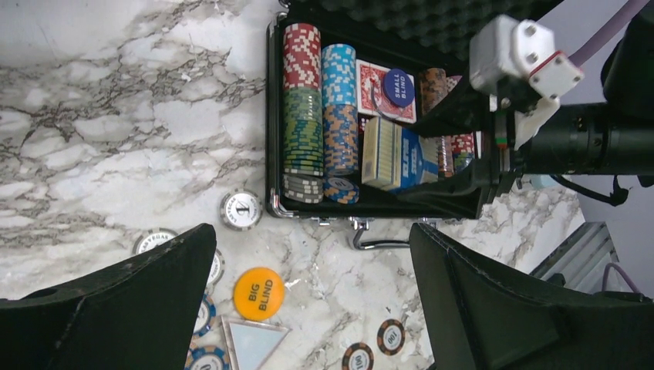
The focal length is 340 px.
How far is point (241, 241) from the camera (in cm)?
31.7
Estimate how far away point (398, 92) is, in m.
0.401
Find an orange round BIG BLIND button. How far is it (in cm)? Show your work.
Pixel: (260, 287)
Opposite edges: (259, 267), (259, 320)
Size in pixels = 320 - 267 = 53 px
True size ≈ 4.8 cm
Depth = focal length × true size / size in pixels = 340 × 4.8 / 53 = 30.8 cm
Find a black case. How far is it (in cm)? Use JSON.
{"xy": [409, 35], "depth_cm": 40.5}
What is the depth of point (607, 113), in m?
0.241
